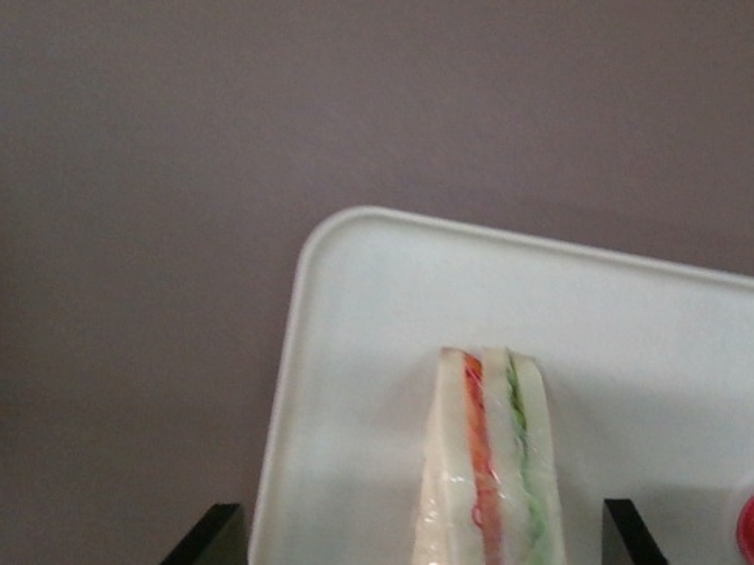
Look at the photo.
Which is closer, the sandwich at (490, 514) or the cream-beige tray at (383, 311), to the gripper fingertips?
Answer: The sandwich.
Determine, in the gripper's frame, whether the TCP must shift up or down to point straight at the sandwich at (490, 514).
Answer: Down.
